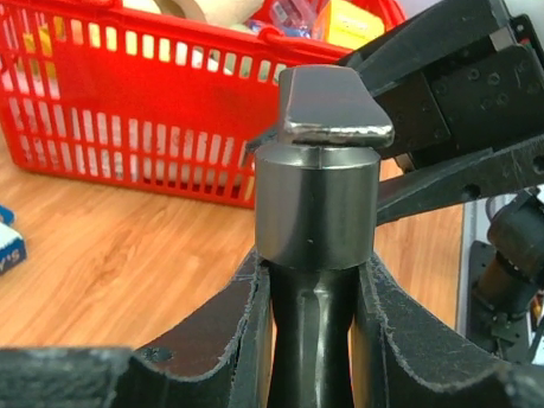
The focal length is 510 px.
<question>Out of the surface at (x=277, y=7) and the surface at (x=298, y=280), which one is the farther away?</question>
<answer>surface at (x=277, y=7)</answer>
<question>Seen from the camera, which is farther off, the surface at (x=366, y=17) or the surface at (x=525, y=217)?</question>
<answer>surface at (x=366, y=17)</answer>
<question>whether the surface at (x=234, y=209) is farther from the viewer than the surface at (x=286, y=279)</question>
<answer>Yep</answer>
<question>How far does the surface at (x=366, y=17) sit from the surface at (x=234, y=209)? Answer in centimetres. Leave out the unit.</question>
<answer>28.0</answer>
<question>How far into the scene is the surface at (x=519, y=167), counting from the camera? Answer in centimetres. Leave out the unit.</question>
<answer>21.5</answer>
